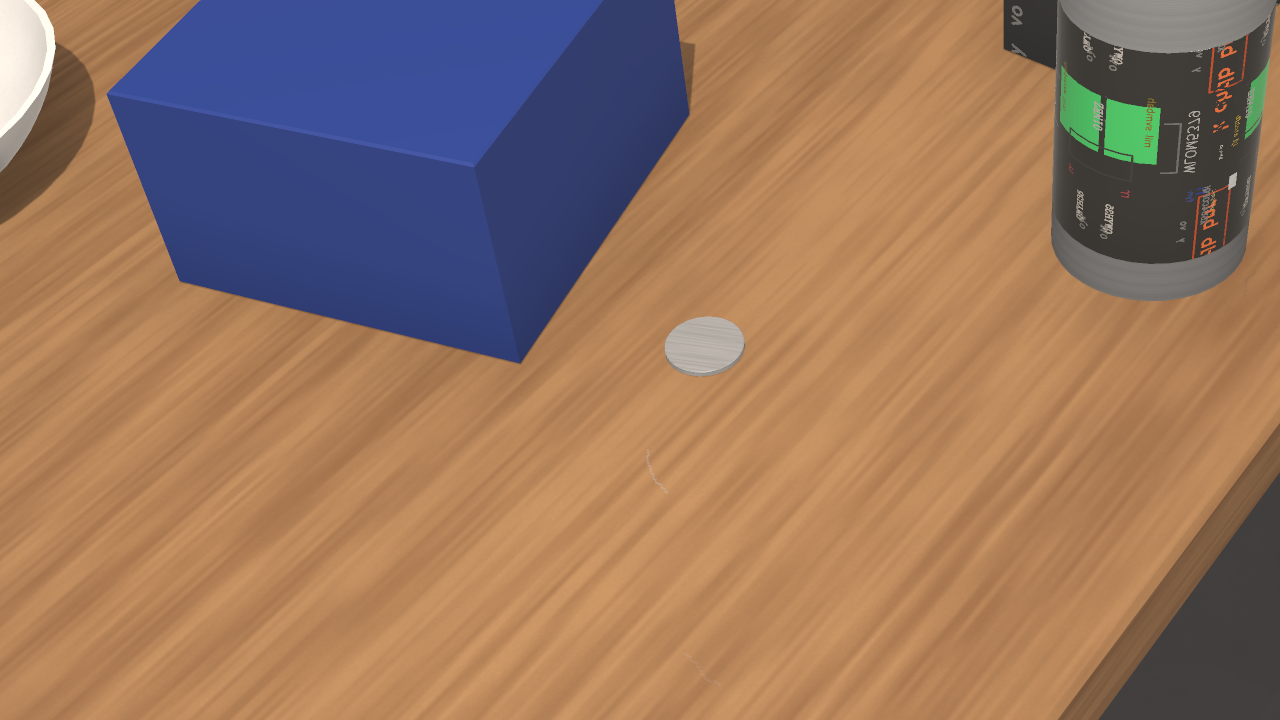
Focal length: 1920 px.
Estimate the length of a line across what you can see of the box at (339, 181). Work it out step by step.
Real span ~ 16.2 cm
Opposite edges: (141, 181), (643, 181)
Span in the image = 643 - 141 = 502 px
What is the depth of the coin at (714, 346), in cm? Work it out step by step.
Real span ~ 2.4 cm
Opposite edges: (664, 346), (744, 346)
Span in the image = 744 - 664 = 80 px
Depth = focal length * real span / span in the image = 1920 * 2.4 / 80 = 57.6 cm
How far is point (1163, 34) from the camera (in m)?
0.510
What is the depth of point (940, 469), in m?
0.539
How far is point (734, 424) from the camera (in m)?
0.561
